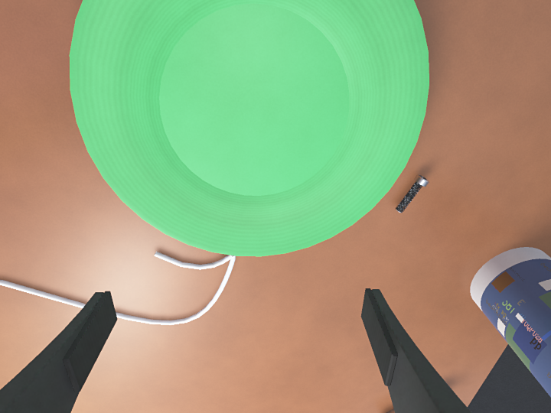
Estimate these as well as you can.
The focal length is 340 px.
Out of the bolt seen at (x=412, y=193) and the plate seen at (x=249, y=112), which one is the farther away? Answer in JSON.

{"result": "bolt"}

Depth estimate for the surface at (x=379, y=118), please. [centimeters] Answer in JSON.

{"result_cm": 20.2}

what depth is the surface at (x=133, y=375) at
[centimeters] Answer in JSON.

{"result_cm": 31.3}

